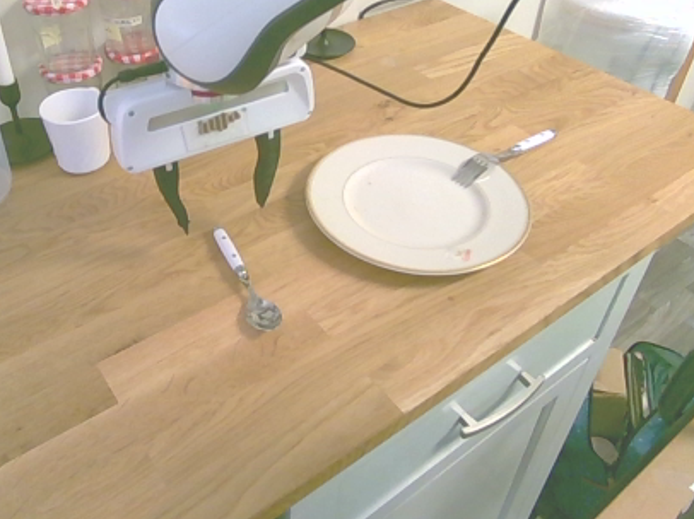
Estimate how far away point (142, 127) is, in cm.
59.4
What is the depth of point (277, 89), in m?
0.64
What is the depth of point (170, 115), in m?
0.60
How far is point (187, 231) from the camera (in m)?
0.69
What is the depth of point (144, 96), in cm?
58.0
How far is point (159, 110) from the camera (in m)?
0.59
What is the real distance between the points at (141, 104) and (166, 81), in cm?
3.5
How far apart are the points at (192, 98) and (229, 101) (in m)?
0.04
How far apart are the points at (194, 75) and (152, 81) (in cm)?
15.4
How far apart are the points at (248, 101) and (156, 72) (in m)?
0.09
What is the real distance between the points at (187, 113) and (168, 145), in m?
0.04
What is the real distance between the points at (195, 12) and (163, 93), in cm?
17.7
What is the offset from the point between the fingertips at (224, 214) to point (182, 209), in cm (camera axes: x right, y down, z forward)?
-4.1, -0.8, -4.3
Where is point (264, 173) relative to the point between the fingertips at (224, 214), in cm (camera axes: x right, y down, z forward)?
4.1, -4.4, -2.1
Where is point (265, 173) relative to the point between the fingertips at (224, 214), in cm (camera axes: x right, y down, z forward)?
4.3, -4.4, -2.0
